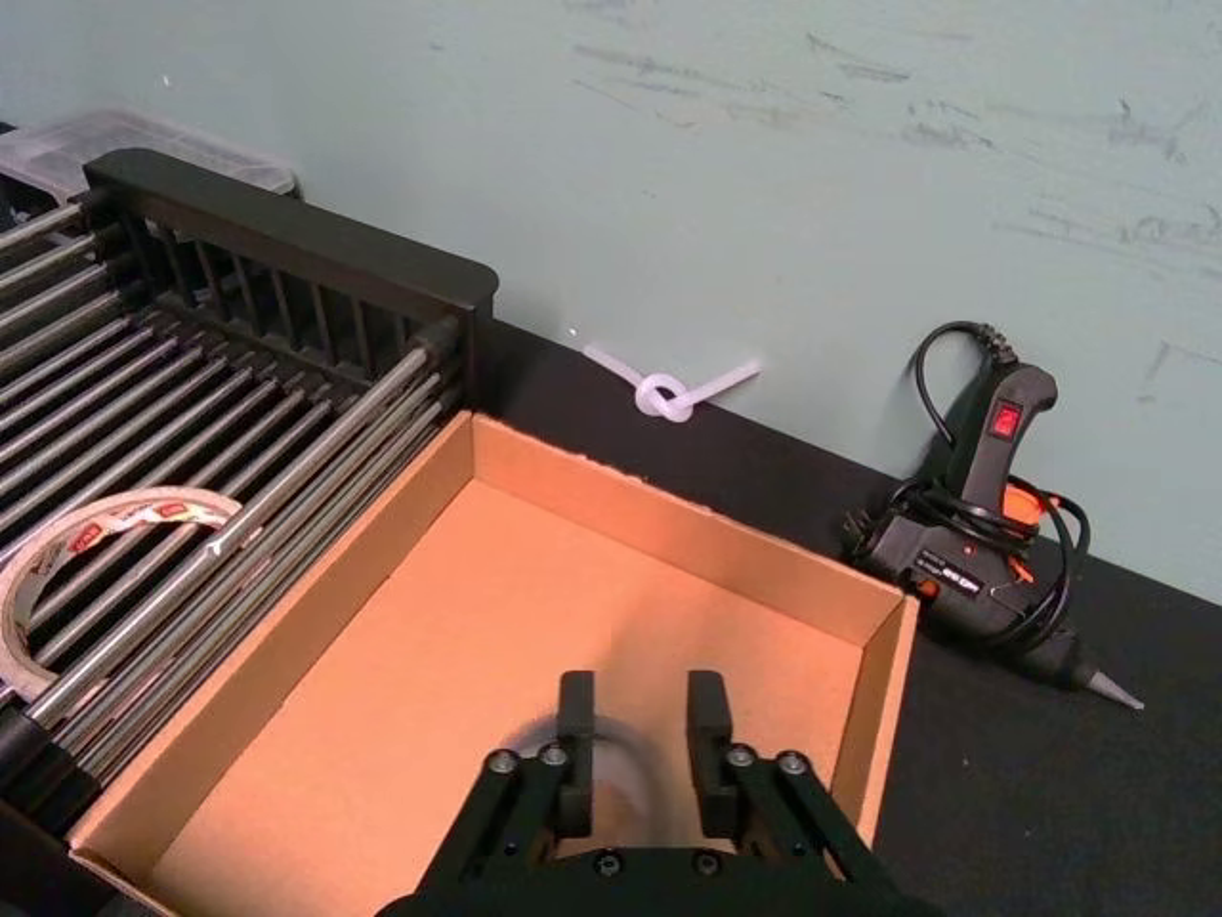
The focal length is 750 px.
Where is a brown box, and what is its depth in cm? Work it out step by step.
Position in the image: (302, 788)
Edge pixels: (190, 697), (897, 591)
Apparent size = √((897 - 190)² + (697 - 591)²) = 715 px
True size ≈ 24.3 cm
Depth = focal length × true size / apparent size = 750 × 24.3 / 715 = 25.5 cm
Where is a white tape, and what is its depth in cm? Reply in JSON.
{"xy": [79, 530], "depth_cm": 28.6}
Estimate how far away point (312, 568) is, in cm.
26.1
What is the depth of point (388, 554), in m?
0.300
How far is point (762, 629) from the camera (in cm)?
30.9
